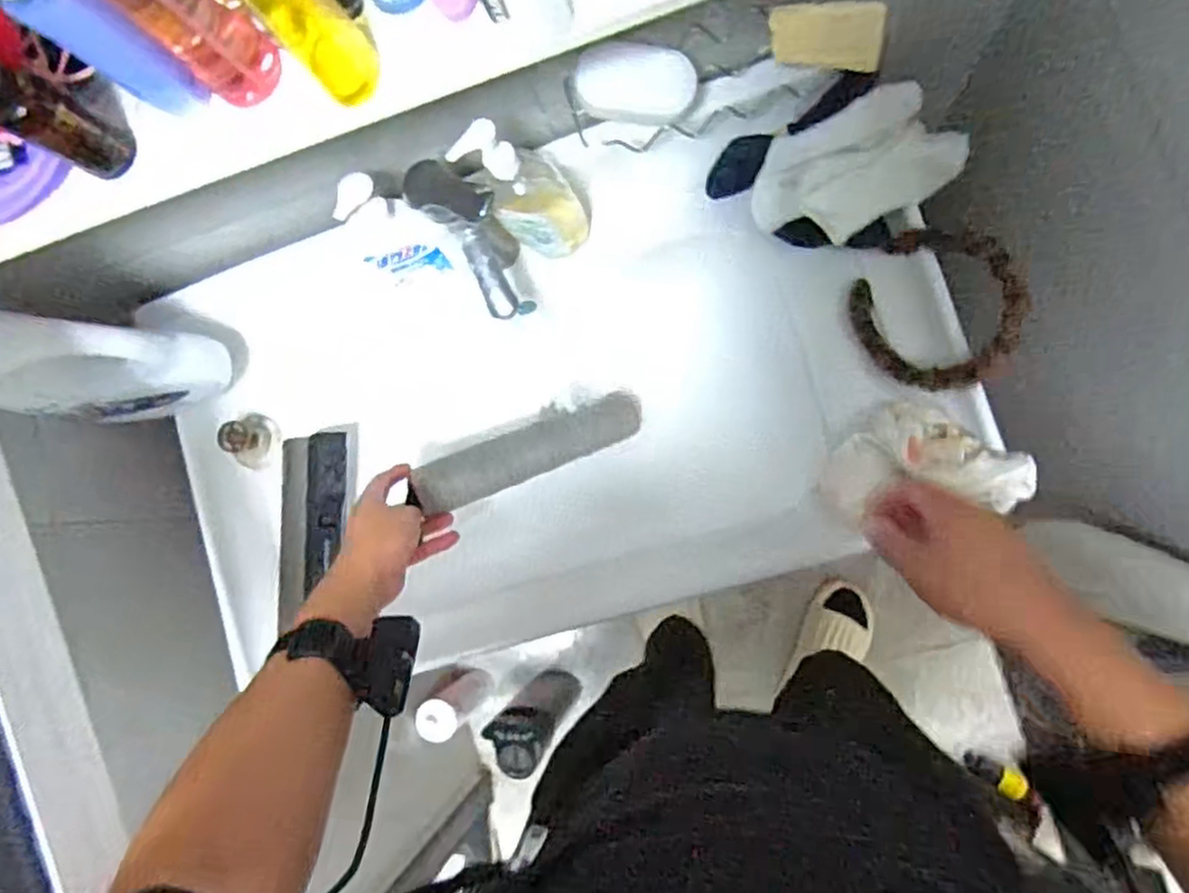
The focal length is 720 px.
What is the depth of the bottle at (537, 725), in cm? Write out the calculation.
Edges: (578, 679), (496, 764)
True size ≈ 21.8 cm
Apparent size = √((578 - 496)² + (764 - 679)²) = 118 px
Distance from the camera = focal length × true size / apparent size = 720 × 21.8 / 118 = 133.0 cm
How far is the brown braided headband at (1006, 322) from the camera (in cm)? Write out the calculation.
Edges: (846, 308), (1030, 308)
True size ≈ 16.8 cm
Apparent size = 1030 - 846 = 184 px
Distance from the camera = focal length × true size / apparent size = 720 × 16.8 / 184 = 65.7 cm
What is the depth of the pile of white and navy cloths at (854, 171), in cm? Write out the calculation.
Edges: (712, 165), (966, 163)
True size ≈ 23.7 cm
Apparent size = √((966 - 712)² + (165 - 163)²) = 254 px
Distance from the camera = focal length × true size / apparent size = 720 × 23.7 / 254 = 67.2 cm
